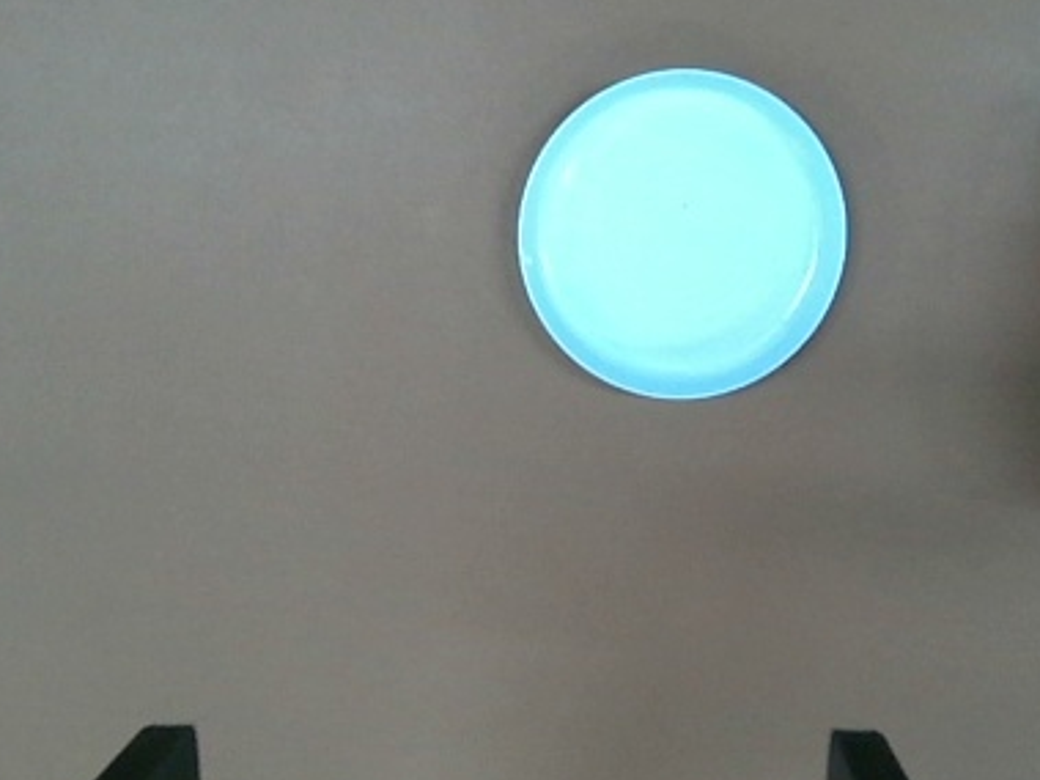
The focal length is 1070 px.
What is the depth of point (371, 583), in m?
0.667
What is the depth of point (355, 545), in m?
0.663
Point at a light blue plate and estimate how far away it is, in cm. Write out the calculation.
Position in the image: (684, 204)
Opposite edges: (520, 233), (846, 233)
Apparent size = 846 − 520 = 326 px
Actual size ≈ 18.6 cm
Distance = focal length × actual size / apparent size = 1070 × 18.6 / 326 = 61.0 cm
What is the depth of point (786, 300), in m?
0.619
